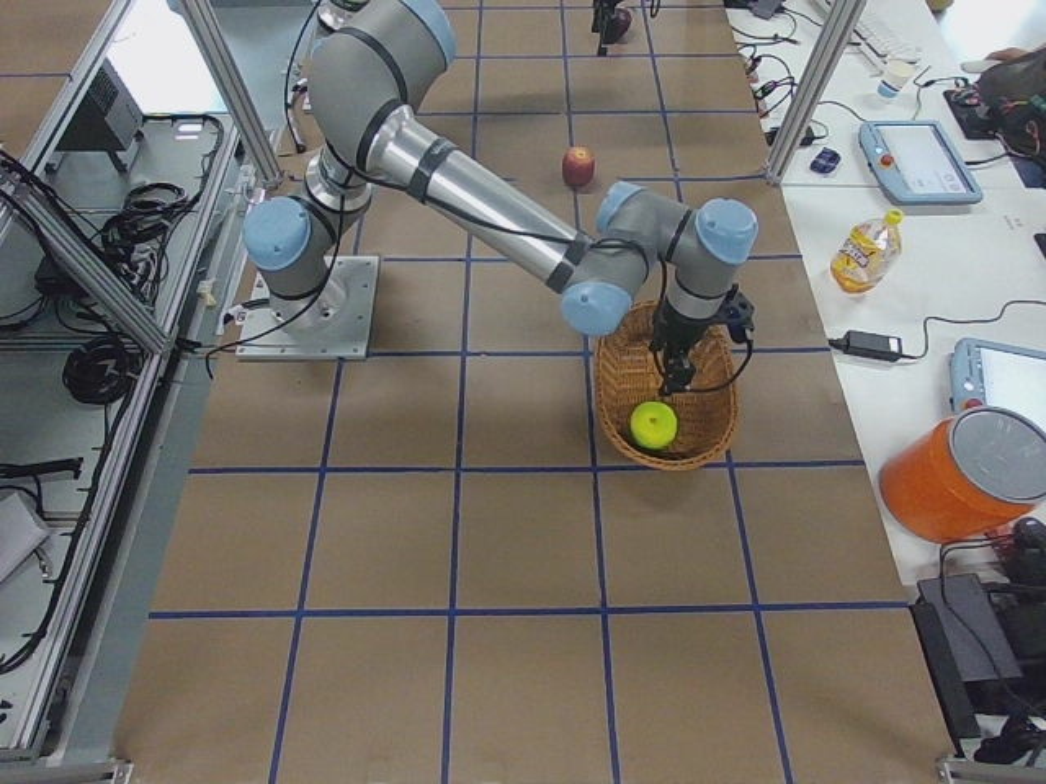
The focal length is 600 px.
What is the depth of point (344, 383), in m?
1.154
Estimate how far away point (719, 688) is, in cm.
89.0
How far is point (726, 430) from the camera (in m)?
1.020
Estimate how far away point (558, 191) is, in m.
1.402
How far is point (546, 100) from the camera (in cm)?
156.4
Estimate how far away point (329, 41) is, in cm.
69.6
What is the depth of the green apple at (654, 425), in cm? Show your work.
Edge pixels: (631, 425), (677, 425)
Actual size: about 7.8 cm
Size in pixels = 677 - 631 = 46 px
Distance from the camera = focal length * actual size / size in pixels = 600 * 7.8 / 46 = 101.7 cm
